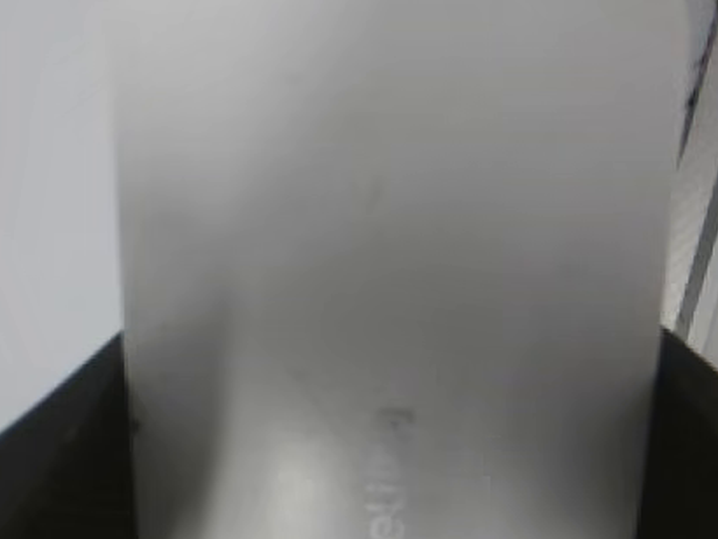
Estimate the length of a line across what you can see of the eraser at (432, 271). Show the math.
Actual size ≈ 6.2 cm
Edge pixels: (121, 271), (662, 271)
Size in pixels = 662 − 121 = 541 px
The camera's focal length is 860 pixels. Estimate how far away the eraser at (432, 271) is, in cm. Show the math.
Distance from the camera = focal length × actual size / size in pixels = 860 × 6.2 / 541 = 9.9 cm
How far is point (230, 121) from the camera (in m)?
0.094
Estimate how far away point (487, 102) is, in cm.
9.3
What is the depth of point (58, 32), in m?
0.208
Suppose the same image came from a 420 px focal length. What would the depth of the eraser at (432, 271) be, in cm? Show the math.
Distance from the camera = focal length × actual size / size in pixels = 420 × 6.2 / 541 = 4.8 cm
